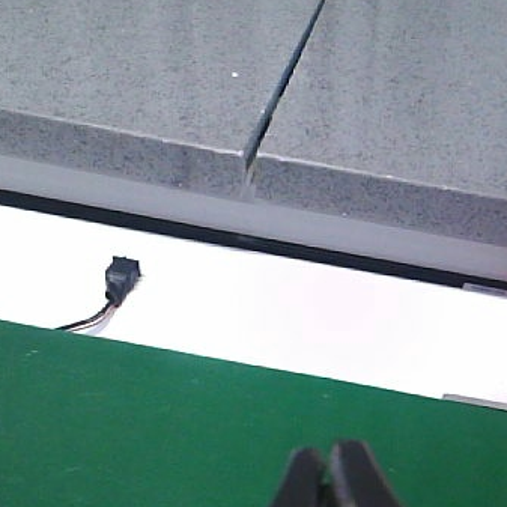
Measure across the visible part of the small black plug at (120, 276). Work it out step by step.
Real size ≈ 3.6 cm
Opposite edges: (106, 299), (131, 259)
Apparent size = sqrt((131 - 106)^2 + (299 - 259)^2) = 47 px
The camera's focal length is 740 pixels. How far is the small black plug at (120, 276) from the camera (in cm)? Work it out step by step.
Depth = focal length * real size / apparent size = 740 * 3.6 / 47 = 56.7 cm
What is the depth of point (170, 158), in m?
0.536
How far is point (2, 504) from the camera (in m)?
0.341
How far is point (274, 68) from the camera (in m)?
0.621
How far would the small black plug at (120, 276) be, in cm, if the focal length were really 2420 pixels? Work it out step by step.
Depth = focal length * real size / apparent size = 2420 * 3.6 / 47 = 185.4 cm
